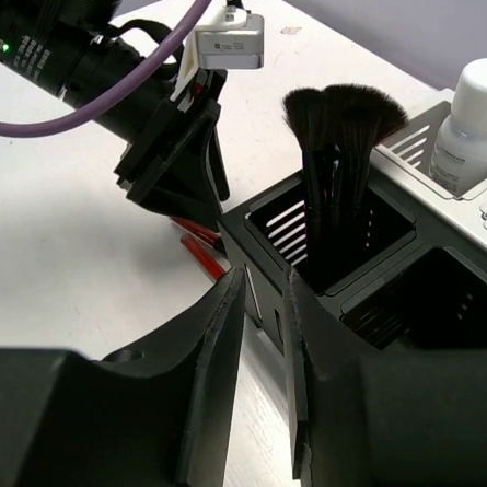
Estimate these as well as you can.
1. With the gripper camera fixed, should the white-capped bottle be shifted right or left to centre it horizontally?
left
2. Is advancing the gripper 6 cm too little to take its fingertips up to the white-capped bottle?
Yep.
